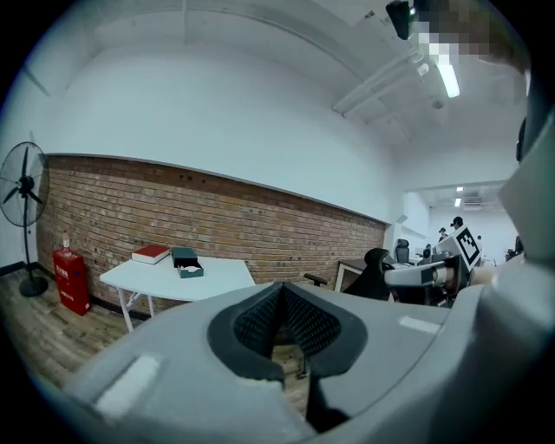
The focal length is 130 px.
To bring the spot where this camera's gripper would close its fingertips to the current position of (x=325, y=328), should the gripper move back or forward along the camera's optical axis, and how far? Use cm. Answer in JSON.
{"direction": "back", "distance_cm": 5.6}

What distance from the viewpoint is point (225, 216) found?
105.6 centimetres

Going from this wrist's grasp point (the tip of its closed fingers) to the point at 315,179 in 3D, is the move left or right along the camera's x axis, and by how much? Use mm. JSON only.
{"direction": "right", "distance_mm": 358}

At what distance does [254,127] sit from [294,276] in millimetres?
1505

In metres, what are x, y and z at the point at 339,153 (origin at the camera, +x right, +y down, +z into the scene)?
(0.740, -0.812, 1.417)

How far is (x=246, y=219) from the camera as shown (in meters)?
1.13

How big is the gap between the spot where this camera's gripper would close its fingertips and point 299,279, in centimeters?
141.8

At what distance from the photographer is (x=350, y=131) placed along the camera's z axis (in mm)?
1530

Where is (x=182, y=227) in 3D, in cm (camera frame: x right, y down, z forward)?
(-77.4, 6.0, 91.5)

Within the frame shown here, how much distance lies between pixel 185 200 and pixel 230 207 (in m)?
0.38

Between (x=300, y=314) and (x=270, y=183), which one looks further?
(x=270, y=183)

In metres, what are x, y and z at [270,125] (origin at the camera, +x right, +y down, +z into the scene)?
(-0.073, -0.882, 1.057)

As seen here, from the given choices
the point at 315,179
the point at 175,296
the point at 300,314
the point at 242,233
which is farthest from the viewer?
the point at 315,179

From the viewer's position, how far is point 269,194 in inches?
47.72

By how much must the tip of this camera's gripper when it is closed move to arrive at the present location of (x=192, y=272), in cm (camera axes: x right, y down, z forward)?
(-47.8, 23.4, 50.3)

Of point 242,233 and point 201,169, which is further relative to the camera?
point 242,233

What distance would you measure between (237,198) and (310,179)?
0.71 meters

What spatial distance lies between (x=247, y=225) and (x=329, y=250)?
1034 millimetres

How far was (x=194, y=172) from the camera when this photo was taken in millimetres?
940

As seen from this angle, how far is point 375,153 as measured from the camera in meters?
1.80

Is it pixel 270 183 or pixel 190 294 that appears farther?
pixel 270 183

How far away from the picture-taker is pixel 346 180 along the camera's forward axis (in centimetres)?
146.0

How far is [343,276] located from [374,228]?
3.573ft

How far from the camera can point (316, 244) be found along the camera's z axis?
4.773ft

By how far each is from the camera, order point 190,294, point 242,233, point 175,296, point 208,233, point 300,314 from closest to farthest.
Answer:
point 300,314 → point 175,296 → point 190,294 → point 208,233 → point 242,233

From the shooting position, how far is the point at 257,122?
100.7 cm

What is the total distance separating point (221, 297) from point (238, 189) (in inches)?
43.88
